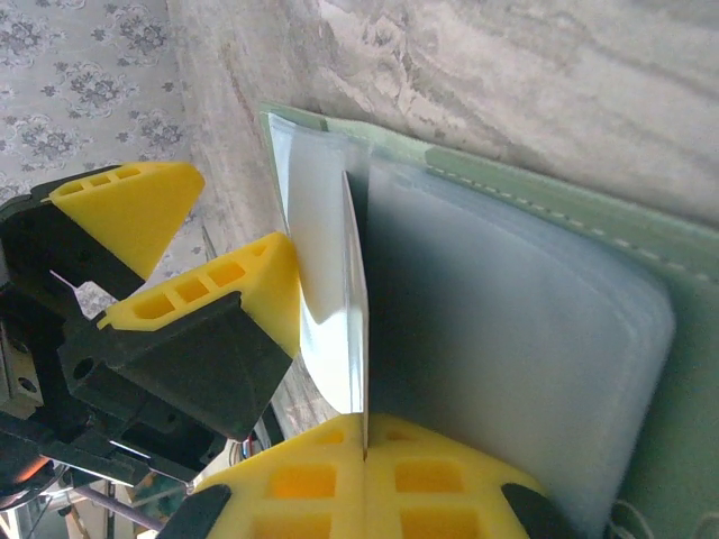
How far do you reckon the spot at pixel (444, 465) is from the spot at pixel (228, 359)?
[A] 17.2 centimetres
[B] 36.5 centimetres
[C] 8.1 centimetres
C

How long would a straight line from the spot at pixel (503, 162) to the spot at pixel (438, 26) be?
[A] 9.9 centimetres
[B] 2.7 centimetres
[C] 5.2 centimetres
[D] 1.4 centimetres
B

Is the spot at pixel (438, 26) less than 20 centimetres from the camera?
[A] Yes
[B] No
A

